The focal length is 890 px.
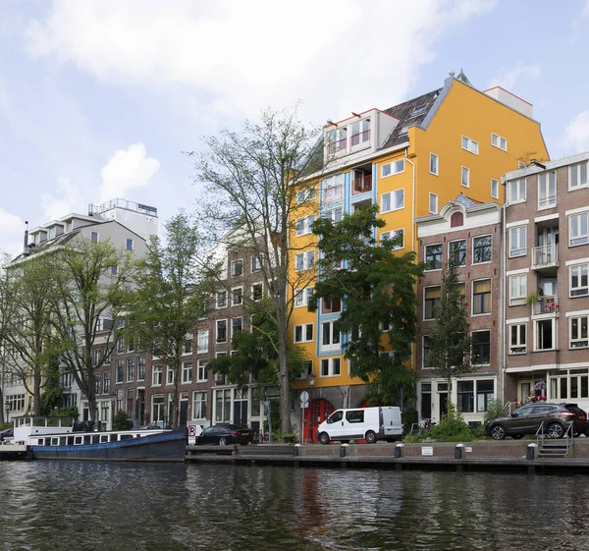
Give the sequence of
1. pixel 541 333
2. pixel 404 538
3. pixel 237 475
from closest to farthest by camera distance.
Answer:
pixel 404 538, pixel 237 475, pixel 541 333

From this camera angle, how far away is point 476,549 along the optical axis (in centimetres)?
1855

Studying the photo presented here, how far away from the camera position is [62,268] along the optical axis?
249 ft

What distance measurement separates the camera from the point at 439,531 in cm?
2105

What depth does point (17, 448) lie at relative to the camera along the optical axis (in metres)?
68.0

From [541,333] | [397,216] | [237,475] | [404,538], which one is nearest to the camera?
[404,538]

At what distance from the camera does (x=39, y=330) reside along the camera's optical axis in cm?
7950

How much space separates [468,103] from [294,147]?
66.4 ft

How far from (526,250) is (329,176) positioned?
1975 centimetres

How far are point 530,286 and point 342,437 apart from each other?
15.1m

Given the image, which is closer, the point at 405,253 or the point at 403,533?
the point at 403,533

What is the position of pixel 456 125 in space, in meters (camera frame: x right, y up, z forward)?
(12.67, 11.72, 69.69)

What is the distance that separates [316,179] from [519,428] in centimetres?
2374

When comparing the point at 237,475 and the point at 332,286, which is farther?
the point at 332,286

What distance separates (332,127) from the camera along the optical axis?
72500 millimetres

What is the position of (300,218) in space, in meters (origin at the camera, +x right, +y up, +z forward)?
(0.44, 3.96, 62.12)

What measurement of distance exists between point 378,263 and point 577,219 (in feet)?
43.0

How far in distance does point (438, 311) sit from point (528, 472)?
759 inches

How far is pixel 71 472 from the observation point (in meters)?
47.2

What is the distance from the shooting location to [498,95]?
74.8 metres

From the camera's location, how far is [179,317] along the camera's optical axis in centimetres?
6594

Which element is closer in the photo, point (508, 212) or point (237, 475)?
point (237, 475)

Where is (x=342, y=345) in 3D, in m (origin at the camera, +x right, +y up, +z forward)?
(3.31, -4.84, 62.06)
